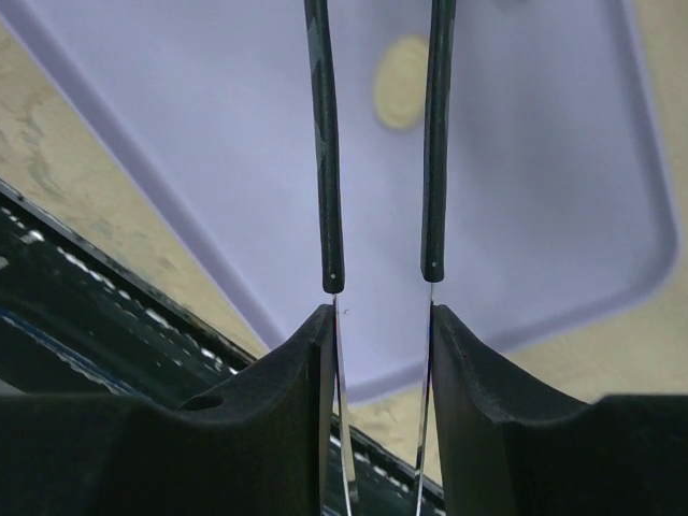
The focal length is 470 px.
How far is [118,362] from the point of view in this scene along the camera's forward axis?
29.6 centimetres

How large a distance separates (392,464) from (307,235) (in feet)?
0.614

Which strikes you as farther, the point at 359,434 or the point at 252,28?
the point at 359,434

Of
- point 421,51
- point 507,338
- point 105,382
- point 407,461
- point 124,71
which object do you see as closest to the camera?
point 421,51

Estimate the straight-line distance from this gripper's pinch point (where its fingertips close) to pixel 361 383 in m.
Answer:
0.149

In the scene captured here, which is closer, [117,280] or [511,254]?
[511,254]

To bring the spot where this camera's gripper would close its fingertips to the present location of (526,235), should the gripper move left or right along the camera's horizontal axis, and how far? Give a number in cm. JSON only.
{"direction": "right", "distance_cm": 7.9}

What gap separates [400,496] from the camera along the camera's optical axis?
0.338 metres

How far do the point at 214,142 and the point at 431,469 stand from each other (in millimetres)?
260

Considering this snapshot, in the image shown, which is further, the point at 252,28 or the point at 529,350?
the point at 529,350

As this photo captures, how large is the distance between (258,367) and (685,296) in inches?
9.82

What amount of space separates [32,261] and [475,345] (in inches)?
10.08

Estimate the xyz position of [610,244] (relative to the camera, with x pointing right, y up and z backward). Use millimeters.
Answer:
(135, 7, -224)

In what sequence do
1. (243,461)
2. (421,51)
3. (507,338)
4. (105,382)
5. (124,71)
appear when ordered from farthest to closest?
(105,382) > (507,338) > (124,71) > (421,51) > (243,461)

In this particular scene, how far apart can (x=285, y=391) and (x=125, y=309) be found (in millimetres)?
227

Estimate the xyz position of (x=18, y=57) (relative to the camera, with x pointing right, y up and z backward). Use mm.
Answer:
(-141, 87, -217)

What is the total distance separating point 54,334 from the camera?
289mm

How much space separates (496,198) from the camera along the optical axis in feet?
0.721

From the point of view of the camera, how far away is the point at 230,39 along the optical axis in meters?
0.200

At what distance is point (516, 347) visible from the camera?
0.256 m

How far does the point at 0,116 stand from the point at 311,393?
8.91 inches

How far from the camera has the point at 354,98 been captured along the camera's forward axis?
20.5 cm

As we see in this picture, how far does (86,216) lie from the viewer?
0.253 m

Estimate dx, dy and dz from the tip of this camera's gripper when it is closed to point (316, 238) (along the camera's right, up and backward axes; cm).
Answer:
(-2.6, 2.8, -9.3)

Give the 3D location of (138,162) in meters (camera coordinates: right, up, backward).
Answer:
(-0.096, 0.045, -0.230)

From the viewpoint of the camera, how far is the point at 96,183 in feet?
0.797

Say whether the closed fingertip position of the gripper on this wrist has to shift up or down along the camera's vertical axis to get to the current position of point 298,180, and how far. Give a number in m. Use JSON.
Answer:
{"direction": "up", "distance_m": 0.055}
